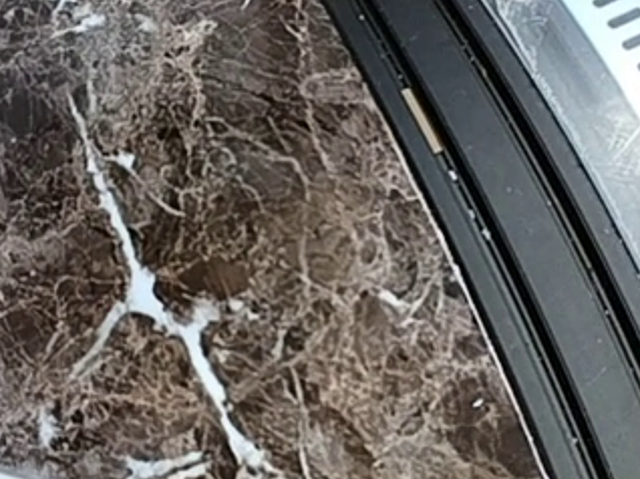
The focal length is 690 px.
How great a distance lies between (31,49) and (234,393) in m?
0.191

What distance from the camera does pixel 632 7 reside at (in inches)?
10.01

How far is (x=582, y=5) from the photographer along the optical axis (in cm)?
25.8

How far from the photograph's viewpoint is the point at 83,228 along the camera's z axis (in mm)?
271

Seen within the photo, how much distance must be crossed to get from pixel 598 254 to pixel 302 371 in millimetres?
114

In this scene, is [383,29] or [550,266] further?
[383,29]

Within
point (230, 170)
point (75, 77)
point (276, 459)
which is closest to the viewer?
point (276, 459)

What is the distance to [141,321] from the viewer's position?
256 mm

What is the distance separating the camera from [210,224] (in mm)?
262

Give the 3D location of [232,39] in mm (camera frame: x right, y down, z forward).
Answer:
(-36, -85, 283)

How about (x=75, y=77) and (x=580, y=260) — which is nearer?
(x=580, y=260)

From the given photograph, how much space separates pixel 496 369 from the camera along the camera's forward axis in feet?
0.758

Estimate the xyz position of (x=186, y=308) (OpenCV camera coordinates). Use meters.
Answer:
(-0.050, 0.026, 0.255)

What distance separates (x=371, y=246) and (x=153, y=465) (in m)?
0.113

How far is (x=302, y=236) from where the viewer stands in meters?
0.254

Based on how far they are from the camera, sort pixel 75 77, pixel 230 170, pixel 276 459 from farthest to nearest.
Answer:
pixel 75 77, pixel 230 170, pixel 276 459

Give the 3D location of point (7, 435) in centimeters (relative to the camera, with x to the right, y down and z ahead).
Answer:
(-12.5, 8.1, 25.2)

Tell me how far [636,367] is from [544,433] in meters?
0.042

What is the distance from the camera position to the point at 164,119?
27.8 cm

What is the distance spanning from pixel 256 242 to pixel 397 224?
0.053 metres

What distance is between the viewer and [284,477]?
232 millimetres

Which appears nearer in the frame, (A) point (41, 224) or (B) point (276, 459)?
(B) point (276, 459)

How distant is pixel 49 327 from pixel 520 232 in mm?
185
